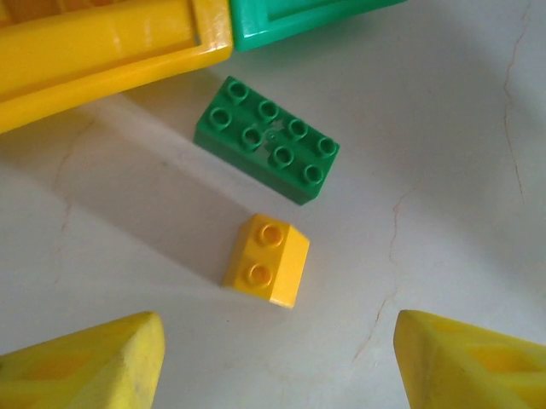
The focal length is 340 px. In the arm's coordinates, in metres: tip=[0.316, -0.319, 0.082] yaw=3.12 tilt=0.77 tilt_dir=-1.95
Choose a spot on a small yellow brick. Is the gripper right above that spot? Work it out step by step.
Small yellow brick: pixel (266, 261)
Going straight down, the gripper lands at: (234, 316)
Offset right in the image ≈ 0.007 m
Offset up in the image ≈ 0.022 m
Image right, in the arm's axes = (cos(yaw), sin(yaw)) = (cos(3.12), sin(3.12)) = (-1.000, 0.022)
Image up, in the arm's axes = (-sin(yaw), cos(yaw)) = (-0.022, -1.000)
Move = offset right × image right + offset up × image up = 0.007 × (-1.000, 0.022) + 0.022 × (-0.022, -1.000) = (-0.007, -0.022) m
New position = tip + move = (0.316, -0.319) + (-0.007, -0.022) = (0.309, -0.341) m
Distance to move = √((-0.007)² + (-0.022)²) = 0.023 m
Lined up (within 0.02 m)? 0.023 ≥ 0.02, so no
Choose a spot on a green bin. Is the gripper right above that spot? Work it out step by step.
Green bin: pixel (299, 17)
Going straight down, the gripper lands at: (234, 316)
Offset right in the image ≈ 0.019 m
Offset up in the image ≈ 0.132 m
Image right, in the arm's axes = (cos(yaw), sin(yaw)) = (cos(3.12), sin(3.12)) = (-1.000, 0.022)
Image up, in the arm's axes = (-sin(yaw), cos(yaw)) = (-0.022, -1.000)
Move = offset right × image right + offset up × image up = 0.019 × (-1.000, 0.022) + 0.132 × (-0.022, -1.000) = (-0.022, -0.132) m
New position = tip + move = (0.316, -0.319) + (-0.022, -0.132) = (0.294, -0.451) m
Distance to move = √((-0.022)² + (-0.132)²) = 0.134 m
Lined up (within 0.02 m)? 0.134 ≥ 0.02, so no
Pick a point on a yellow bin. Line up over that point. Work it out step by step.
Yellow bin: pixel (94, 47)
Going straight down, the gripper lands at: (234, 316)
Offset right in the image ≈ -0.061 m
Offset up in the image ≈ 0.094 m
Image right, in the arm's axes = (cos(yaw), sin(yaw)) = (cos(3.12), sin(3.12)) = (-1.000, 0.022)
Image up, in the arm's axes = (-sin(yaw), cos(yaw)) = (-0.022, -1.000)
Move = offset right × image right + offset up × image up = -0.061 × (-1.000, 0.022) + 0.094 × (-0.022, -1.000) = (0.059, -0.095) m
New position = tip + move = (0.316, -0.319) + (0.059, -0.095) = (0.375, -0.414) m
Distance to move = √(0.059² + (-0.095)²) = 0.112 m
Lined up already (within 0.02 m)? 0.112 ≥ 0.02, so no
